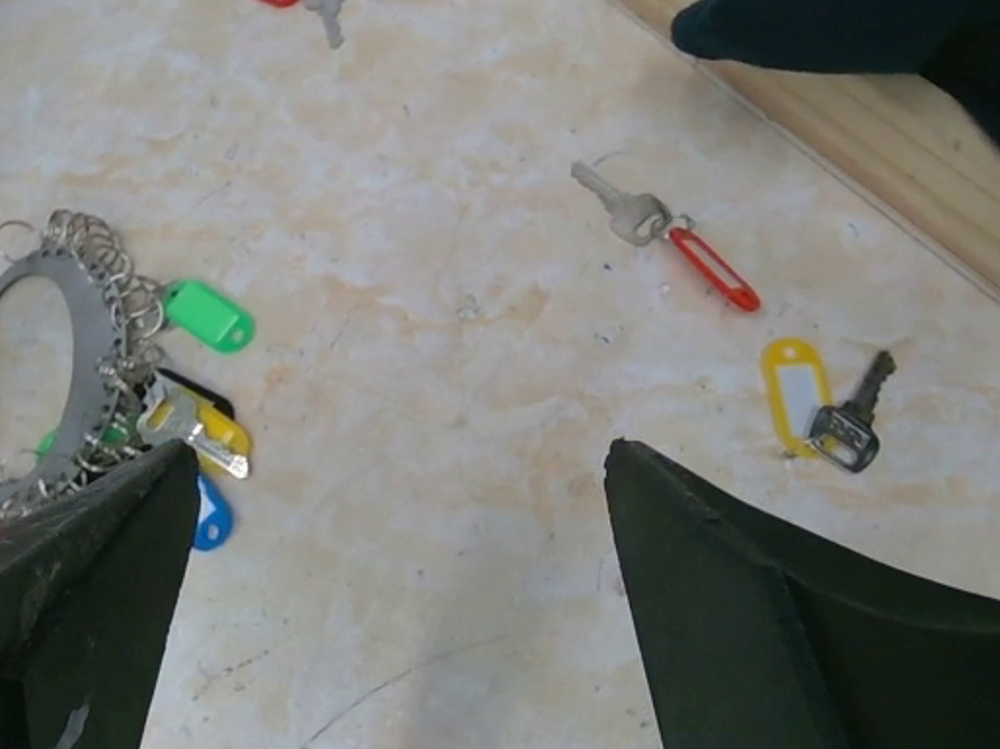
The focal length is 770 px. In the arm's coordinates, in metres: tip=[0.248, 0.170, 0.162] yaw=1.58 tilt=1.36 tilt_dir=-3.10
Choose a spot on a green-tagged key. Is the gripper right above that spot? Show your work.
Green-tagged key: at (195, 305)
Where the gripper would land: (474, 593)
Offset right in the picture ≈ -0.123 m
Offset up in the picture ≈ 0.128 m
Picture right, in the arm's axes = (cos(yaw), sin(yaw)) = (cos(1.58), sin(1.58)) = (-0.009, 1.000)
Picture up, in the arm's axes = (-sin(yaw), cos(yaw)) = (-1.000, -0.009)
Move = offset right × picture right + offset up × picture up = -0.123 × (-0.009, 1.000) + 0.128 × (-1.000, -0.009) = (-0.127, -0.124) m
Target = tip + move = (0.248, 0.170) + (-0.127, -0.124) = (0.121, 0.046) m
Length of the move = √((-0.127)² + (-0.124)²) = 0.177 m
Lined up (within 0.02 m)? 0.177 ≥ 0.02, so no
